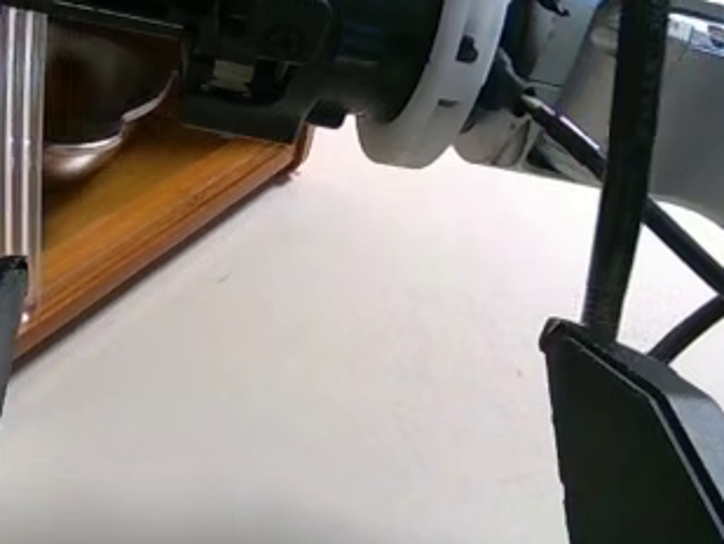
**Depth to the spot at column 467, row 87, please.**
196 millimeters.

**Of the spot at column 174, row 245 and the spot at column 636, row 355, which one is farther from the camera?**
The spot at column 174, row 245.

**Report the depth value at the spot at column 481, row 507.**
308 millimeters.

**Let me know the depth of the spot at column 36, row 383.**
303 millimeters.

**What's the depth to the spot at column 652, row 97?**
155 millimeters.

